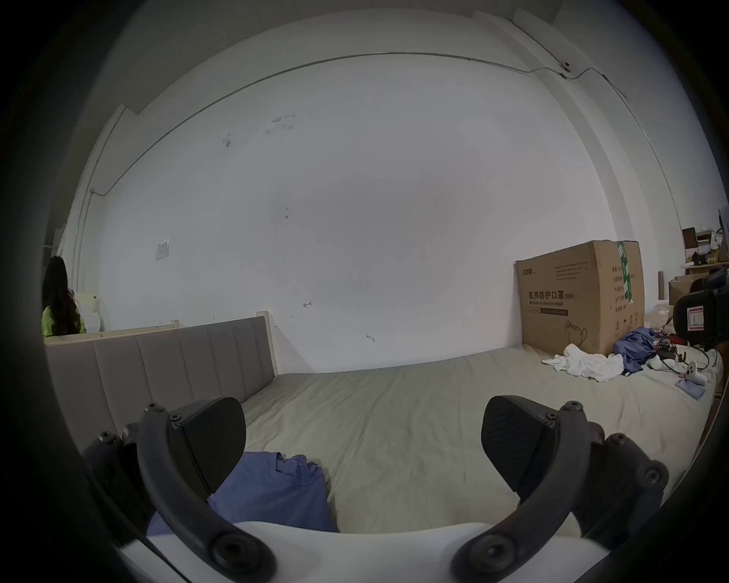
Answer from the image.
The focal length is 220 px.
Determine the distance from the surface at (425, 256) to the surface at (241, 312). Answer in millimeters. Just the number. 1161
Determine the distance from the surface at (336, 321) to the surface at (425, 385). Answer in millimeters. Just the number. 589
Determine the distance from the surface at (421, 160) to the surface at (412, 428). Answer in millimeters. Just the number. 1368
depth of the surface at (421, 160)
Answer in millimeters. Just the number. 1144
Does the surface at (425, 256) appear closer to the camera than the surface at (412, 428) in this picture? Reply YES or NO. NO
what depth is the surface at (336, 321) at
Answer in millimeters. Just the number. 1172
